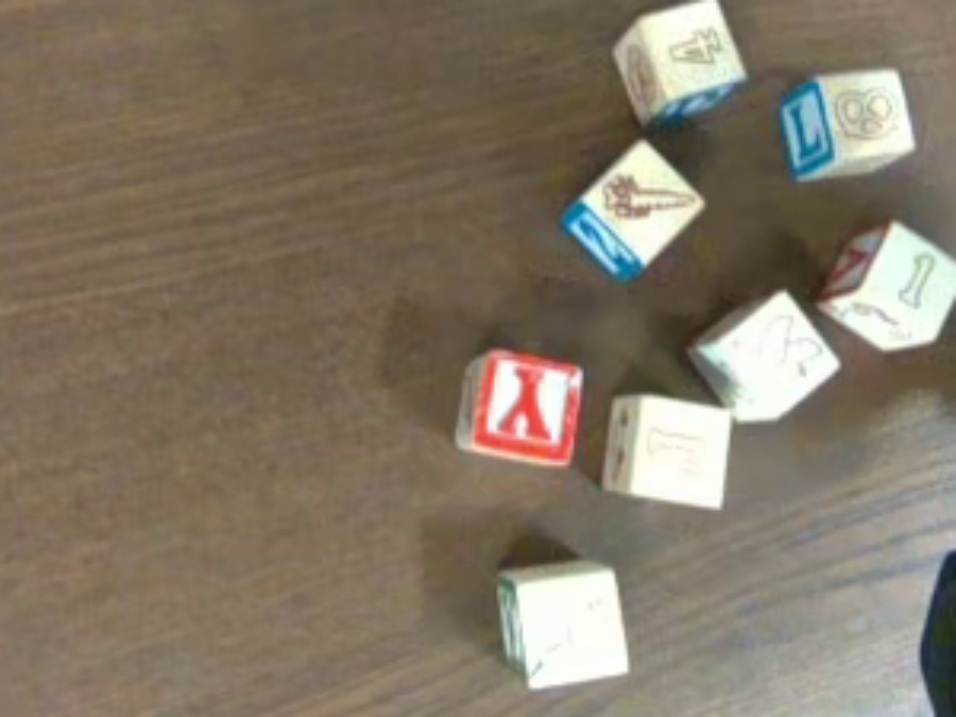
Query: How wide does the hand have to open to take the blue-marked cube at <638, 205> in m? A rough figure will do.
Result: 0.04
